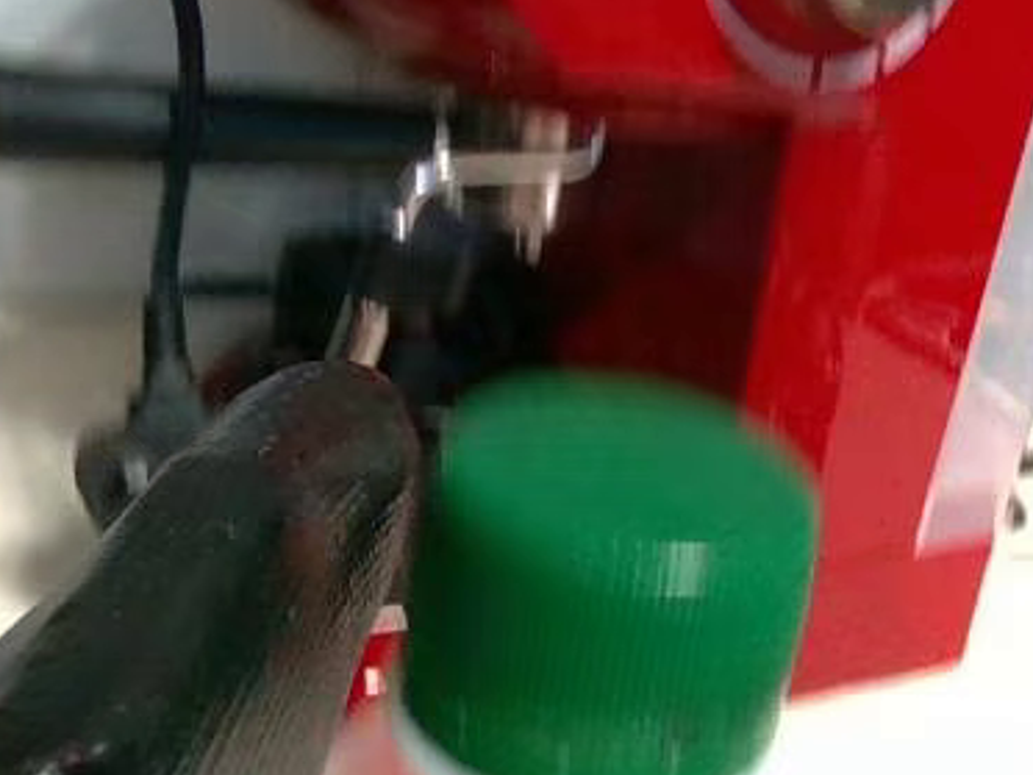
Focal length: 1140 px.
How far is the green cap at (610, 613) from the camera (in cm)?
8.4
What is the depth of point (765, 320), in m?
0.289
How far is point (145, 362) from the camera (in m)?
0.289
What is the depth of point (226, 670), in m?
0.063
